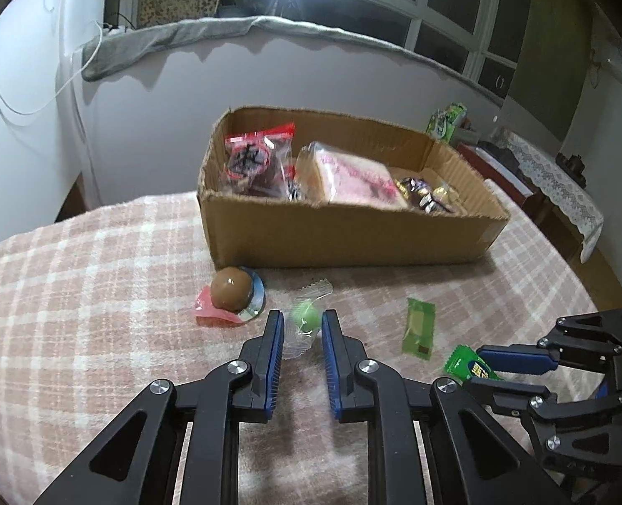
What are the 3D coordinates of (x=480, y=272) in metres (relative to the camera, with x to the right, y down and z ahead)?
(0.171, 0.020, 0.217)

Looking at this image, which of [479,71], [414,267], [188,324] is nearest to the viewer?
[188,324]

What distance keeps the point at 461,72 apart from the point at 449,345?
2.225 m

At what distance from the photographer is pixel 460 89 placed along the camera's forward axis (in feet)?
2.273

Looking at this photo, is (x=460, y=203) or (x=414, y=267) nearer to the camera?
(x=414, y=267)

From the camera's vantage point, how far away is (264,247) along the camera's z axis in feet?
0.522

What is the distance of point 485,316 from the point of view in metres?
0.181

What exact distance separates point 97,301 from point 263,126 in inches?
9.13

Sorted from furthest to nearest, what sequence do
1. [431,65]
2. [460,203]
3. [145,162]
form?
[431,65] → [145,162] → [460,203]

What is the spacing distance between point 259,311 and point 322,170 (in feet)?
0.402

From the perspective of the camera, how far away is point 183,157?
566 mm

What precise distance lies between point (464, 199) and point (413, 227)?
14.1 centimetres

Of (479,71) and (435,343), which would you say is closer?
(435,343)

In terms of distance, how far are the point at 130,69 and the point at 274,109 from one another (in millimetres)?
444

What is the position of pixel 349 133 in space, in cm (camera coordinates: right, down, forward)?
(4.6, -13.8, 27.4)

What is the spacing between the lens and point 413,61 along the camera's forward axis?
1.887ft

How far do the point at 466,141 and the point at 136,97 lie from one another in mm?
1038

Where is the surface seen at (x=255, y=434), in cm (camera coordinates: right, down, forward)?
(-2.8, 9.3, 10.6)

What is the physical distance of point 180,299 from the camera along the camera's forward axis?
15.1 centimetres

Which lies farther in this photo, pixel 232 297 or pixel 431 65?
pixel 431 65

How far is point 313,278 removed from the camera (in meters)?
0.181

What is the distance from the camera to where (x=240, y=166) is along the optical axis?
0.500 ft

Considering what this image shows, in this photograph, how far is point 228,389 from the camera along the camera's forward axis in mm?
68
